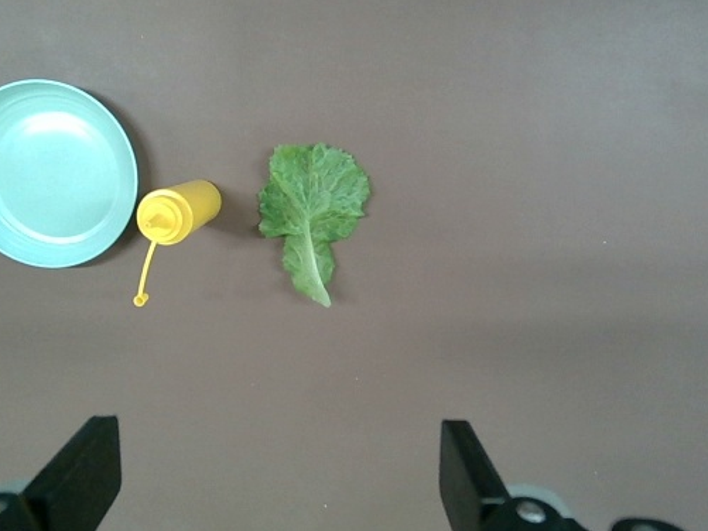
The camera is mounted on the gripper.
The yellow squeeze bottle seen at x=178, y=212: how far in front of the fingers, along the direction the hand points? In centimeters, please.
29.5 cm
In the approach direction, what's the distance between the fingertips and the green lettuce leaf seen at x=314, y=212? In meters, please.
0.419 m
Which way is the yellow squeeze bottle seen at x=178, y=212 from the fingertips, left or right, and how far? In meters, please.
left 0.104 m
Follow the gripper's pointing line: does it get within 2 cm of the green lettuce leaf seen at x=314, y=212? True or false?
false
